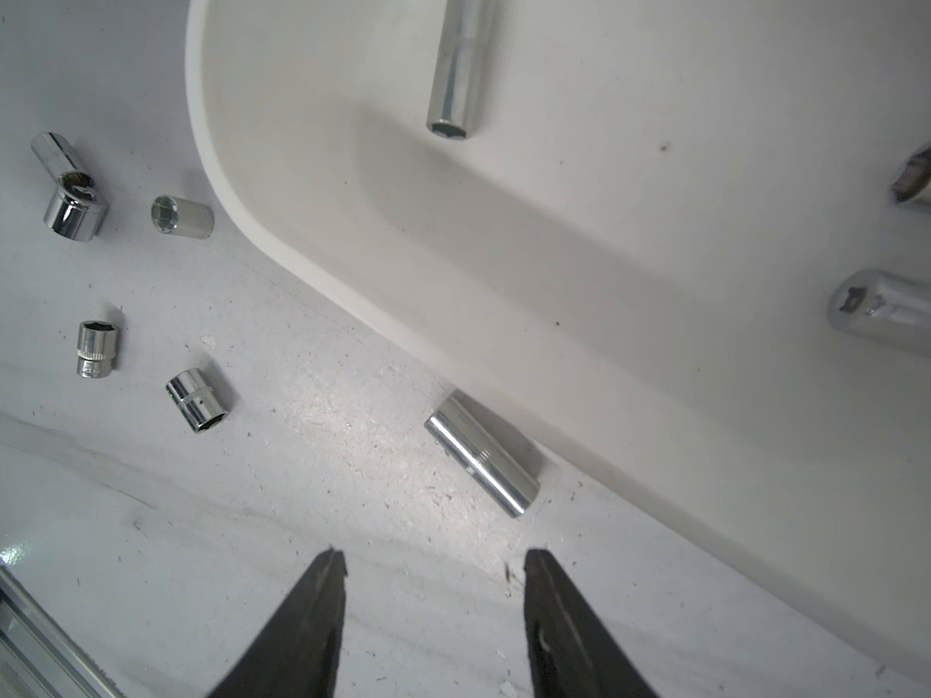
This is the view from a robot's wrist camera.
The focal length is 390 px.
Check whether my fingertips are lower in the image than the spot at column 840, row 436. Yes.
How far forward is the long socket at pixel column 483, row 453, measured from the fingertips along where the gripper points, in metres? 0.061 metres or so.
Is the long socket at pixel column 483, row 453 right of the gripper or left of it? Right, as far as I can tell.
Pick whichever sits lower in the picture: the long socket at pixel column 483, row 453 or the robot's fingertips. In the picture, the robot's fingertips appear lower than the long socket at pixel column 483, row 453.
